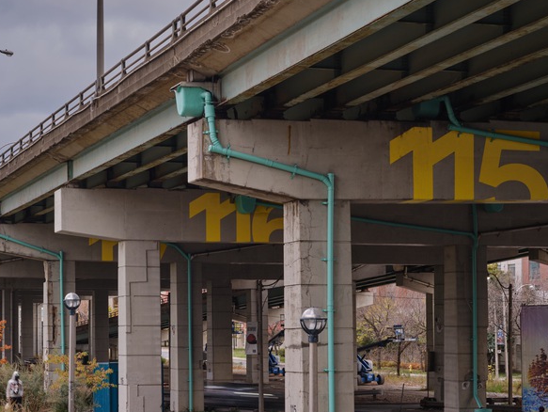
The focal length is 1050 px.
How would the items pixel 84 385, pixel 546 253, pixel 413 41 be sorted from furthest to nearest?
pixel 546 253 > pixel 84 385 > pixel 413 41

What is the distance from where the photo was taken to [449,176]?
24758 mm

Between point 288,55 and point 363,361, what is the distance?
59.8 meters

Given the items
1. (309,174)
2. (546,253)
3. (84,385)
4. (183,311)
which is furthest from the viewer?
(546,253)

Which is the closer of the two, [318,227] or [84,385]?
[318,227]

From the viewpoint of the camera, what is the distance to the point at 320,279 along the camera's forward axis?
77.8 feet

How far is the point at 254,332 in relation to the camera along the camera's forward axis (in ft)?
215

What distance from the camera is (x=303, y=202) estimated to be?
24011 millimetres

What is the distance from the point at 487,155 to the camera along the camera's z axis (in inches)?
987

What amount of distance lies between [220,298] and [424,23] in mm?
54122

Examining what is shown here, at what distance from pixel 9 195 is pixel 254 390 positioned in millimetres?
30036

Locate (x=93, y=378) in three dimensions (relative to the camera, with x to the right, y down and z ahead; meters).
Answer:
(-6.19, 5.92, 35.63)

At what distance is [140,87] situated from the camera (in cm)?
2564

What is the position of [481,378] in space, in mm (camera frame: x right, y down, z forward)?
(7926, 6630, 41211)

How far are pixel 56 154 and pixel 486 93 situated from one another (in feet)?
52.2

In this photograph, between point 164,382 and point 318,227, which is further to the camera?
point 164,382

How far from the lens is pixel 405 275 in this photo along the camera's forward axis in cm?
7233

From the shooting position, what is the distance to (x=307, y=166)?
23.8 meters

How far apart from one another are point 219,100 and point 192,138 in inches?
44.7

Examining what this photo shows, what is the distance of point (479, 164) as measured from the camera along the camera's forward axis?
25.0m

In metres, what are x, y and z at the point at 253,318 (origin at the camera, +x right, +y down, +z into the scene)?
(-1.36, 7.28, 68.15)

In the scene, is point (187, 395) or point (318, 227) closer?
point (318, 227)

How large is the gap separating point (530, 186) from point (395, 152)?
348 centimetres
